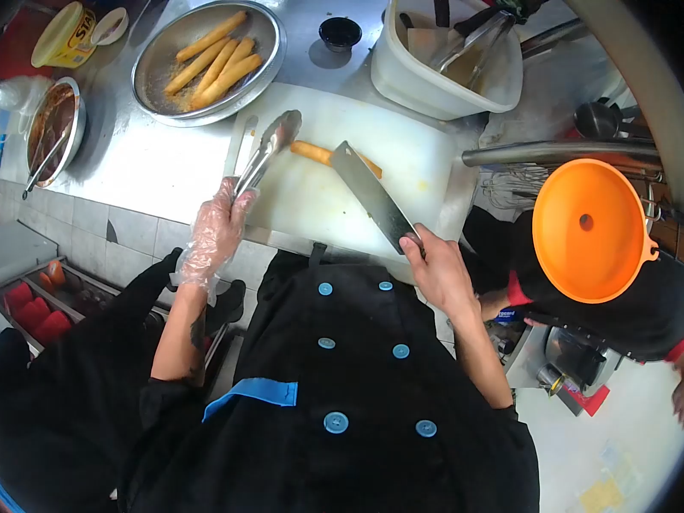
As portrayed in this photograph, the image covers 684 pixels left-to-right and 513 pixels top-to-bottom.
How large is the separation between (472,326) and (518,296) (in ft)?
1.043

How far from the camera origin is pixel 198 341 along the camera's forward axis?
0.329 meters

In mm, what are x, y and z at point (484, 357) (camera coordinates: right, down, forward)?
(201, 136, 307)

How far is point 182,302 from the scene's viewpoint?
0.317m

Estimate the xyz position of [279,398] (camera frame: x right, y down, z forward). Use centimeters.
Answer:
(-5.0, 11.8, 19.1)

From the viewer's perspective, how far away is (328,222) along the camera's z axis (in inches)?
17.62

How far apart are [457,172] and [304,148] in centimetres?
29.0

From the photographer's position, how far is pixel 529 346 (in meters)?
1.035

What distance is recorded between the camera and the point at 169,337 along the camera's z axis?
0.306m

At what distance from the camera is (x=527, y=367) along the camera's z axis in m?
1.047

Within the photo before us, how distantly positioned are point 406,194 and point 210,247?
1.101 feet

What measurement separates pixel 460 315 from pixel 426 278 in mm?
65

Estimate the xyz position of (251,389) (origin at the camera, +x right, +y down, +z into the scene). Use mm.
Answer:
(-75, 112, 192)

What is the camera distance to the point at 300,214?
1.424 feet

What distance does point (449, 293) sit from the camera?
12.11 inches

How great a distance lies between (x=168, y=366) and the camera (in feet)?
0.948

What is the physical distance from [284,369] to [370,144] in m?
0.372
